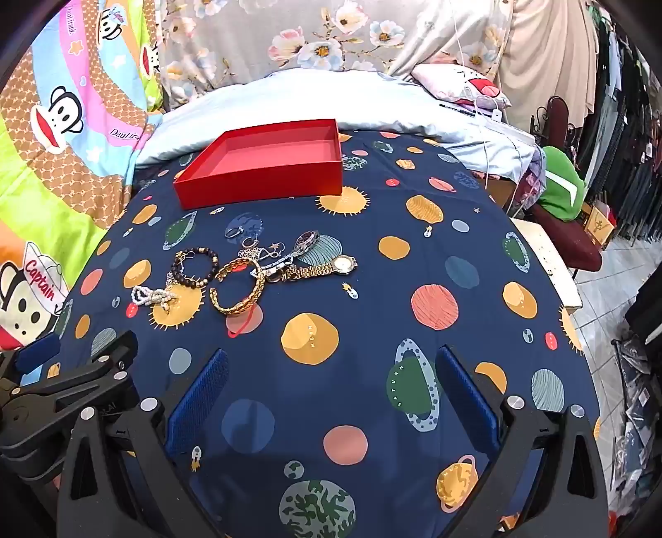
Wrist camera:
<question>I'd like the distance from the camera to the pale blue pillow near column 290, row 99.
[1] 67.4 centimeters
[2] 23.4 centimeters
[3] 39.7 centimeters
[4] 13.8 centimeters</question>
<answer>1</answer>
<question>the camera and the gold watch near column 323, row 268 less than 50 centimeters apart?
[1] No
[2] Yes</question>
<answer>2</answer>
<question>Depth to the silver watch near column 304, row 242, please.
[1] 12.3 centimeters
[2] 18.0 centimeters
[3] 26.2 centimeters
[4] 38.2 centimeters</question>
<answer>3</answer>
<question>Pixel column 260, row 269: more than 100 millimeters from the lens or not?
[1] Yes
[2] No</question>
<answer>1</answer>
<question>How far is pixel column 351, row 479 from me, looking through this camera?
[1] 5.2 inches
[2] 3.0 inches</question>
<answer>1</answer>
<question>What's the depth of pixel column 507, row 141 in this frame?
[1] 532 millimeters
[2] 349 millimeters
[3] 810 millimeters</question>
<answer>1</answer>
